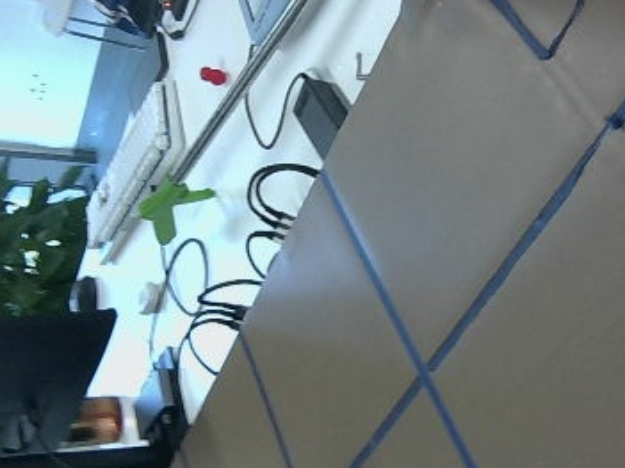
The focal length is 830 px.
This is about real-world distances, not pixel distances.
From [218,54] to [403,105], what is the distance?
0.564 metres

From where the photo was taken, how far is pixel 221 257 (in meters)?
1.157

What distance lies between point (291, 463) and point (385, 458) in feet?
0.556

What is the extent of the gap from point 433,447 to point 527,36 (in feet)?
1.021

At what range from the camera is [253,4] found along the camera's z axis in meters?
1.031

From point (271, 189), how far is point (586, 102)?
21.45 inches

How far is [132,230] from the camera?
1.501 meters

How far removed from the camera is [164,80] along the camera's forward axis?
134.2 cm

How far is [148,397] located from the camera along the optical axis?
133.0 centimetres

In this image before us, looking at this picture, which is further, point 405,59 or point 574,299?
point 405,59

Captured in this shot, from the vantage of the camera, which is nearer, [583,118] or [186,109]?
[583,118]

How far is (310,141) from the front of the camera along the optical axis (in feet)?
2.931

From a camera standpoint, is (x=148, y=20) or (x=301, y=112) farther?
(x=148, y=20)

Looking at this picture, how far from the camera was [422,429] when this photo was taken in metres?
0.639

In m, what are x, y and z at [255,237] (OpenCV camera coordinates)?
(-0.064, 0.004, 0.940)

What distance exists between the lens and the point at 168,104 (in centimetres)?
131.5

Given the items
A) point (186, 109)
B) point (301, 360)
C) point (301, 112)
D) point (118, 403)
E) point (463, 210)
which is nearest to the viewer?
point (463, 210)

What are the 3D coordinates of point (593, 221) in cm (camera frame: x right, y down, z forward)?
(17.2, -0.8, 49.7)

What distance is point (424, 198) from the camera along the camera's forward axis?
0.644 metres

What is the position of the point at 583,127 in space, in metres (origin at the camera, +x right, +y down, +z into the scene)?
(0.168, -0.067, 0.507)

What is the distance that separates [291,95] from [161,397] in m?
0.540

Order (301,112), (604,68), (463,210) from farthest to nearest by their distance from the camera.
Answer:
(301,112), (463,210), (604,68)

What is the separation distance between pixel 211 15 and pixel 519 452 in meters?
0.853
